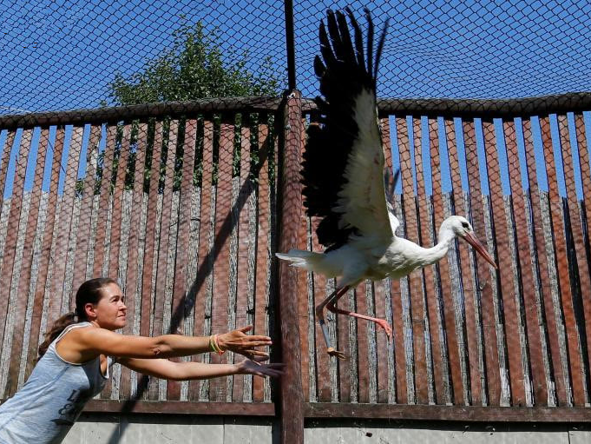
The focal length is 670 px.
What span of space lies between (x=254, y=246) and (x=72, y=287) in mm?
1512

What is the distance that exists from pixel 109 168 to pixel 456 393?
3341 mm

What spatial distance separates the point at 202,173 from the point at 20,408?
3.00m

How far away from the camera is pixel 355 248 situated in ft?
15.7

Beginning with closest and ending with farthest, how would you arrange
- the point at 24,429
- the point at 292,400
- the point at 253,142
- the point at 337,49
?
the point at 24,429
the point at 337,49
the point at 292,400
the point at 253,142

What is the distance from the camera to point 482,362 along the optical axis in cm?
495

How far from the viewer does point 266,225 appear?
5.38 metres

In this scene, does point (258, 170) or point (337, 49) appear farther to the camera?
point (258, 170)

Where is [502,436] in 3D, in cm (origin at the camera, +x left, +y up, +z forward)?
(-146, -152, 478)

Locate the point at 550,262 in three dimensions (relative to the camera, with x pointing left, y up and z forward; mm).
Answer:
(-1946, -311, 5143)

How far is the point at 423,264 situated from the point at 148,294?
2.14m

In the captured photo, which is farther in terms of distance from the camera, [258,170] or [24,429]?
[258,170]

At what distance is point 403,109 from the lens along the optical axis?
5565 millimetres

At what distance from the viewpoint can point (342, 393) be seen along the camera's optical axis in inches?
195

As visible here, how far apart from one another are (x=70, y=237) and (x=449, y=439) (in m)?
3.38

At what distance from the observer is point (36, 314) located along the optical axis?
538cm

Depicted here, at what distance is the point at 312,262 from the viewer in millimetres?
4739

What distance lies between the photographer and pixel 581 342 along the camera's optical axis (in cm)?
495

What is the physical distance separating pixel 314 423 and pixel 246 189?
191 centimetres

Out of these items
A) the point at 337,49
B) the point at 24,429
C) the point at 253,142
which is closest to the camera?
the point at 24,429

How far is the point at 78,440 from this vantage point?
507 centimetres

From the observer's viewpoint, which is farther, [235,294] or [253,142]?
[253,142]

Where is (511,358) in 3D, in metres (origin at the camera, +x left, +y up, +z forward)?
(-1.57, -0.99, 4.90)
